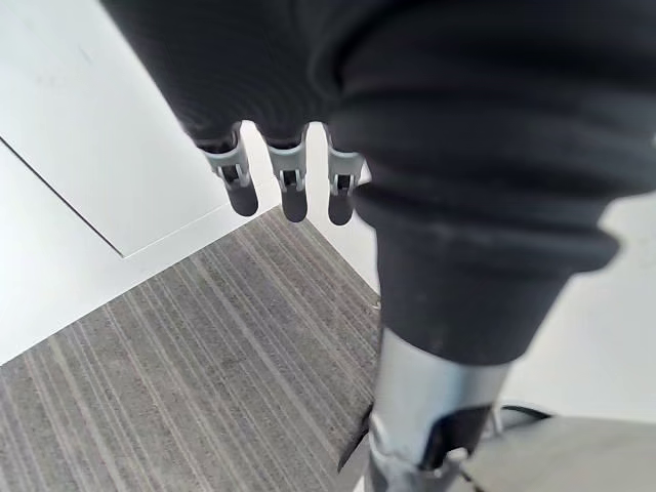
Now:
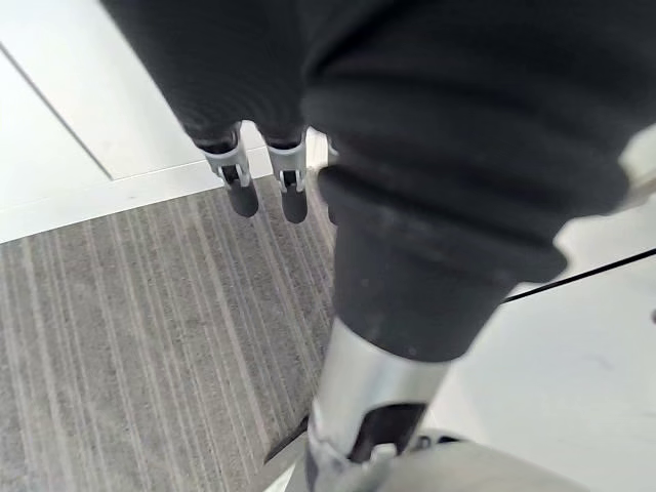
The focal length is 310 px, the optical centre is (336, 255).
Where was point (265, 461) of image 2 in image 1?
[339, 470]
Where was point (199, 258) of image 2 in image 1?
[217, 305]
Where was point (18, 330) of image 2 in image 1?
[66, 423]
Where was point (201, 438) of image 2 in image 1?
[269, 467]
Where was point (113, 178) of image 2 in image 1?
[124, 255]
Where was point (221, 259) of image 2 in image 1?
[236, 300]
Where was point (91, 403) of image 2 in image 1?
[155, 469]
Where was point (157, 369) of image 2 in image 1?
[208, 416]
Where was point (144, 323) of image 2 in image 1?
[183, 378]
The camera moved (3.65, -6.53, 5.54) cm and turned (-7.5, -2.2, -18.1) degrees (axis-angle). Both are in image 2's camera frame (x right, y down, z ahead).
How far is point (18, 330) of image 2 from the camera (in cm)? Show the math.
In image 1: (66, 423)
Lens distortion: small
With the camera's turn undone = (66, 423) rotated by (7.5, 2.2, 18.1) degrees = (67, 288)
Parallax in x = 67 - 18 = 49 px
Pixels from centre = 67 - 336 = -269 px
Depth = (focal length * move right - pixels from centre * move ahead) / parallax = (310 * 3.65 - (-269) * 5.54) / 49 = (1131.5 - (-1490.26)) / 49 = 2621.76 / 49 = 53.5 cm
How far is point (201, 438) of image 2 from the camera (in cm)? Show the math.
In image 1: (269, 467)
Lens distortion: small
With the camera's turn undone = (269, 467) rotated by (7.5, 2.2, 18.1) degrees = (234, 385)
Parallax in y = 385 - 438 = -53 px
Pixels from centre = 385 - 255 = 130 px
Depth = (focal length * move down - pixels from centre * move ahead) / parallax = (310 * (-6.53) - 130 * 5.54) / (-53) = (-2024.3 - 720.2) / (-53) = -2744.5 / (-53) = 51.8 cm
